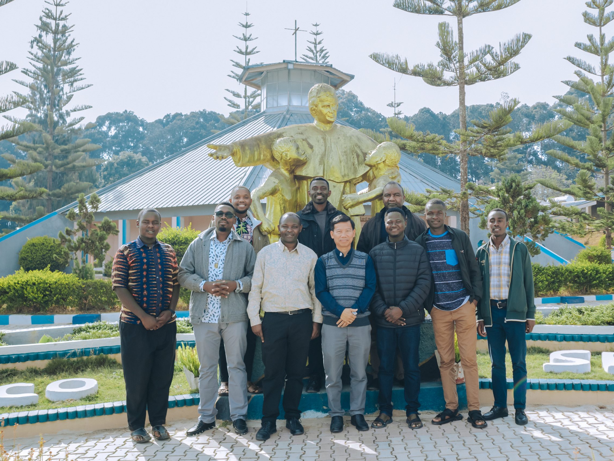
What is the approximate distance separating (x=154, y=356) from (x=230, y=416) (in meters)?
0.76

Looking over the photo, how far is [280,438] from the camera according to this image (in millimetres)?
3965

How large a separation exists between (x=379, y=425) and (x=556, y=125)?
11087mm

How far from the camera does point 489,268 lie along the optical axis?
4.29 m

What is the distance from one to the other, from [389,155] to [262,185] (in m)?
1.16

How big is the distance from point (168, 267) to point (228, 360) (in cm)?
81

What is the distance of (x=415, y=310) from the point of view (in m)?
3.99

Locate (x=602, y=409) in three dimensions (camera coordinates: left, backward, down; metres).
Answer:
(-2.50, -4.62, 1.51)

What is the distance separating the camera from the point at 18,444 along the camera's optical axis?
4.06 meters

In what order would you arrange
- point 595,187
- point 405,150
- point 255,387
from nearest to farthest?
point 255,387
point 405,150
point 595,187

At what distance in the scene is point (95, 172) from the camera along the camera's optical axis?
32892 mm

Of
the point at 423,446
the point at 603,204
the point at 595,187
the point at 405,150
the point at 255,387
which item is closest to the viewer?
the point at 423,446

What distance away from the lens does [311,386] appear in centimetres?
450

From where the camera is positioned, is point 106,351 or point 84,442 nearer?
point 84,442

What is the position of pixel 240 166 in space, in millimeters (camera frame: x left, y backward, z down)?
(571, -4729, -549)

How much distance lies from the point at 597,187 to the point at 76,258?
16.7 m

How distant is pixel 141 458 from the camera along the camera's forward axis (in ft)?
12.0

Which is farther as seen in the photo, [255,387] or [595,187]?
[595,187]

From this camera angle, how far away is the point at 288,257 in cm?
403

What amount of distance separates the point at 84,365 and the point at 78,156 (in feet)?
75.2

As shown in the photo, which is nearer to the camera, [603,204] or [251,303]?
[251,303]

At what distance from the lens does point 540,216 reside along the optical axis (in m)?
12.2

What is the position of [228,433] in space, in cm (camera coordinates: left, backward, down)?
(59, -413, 152)
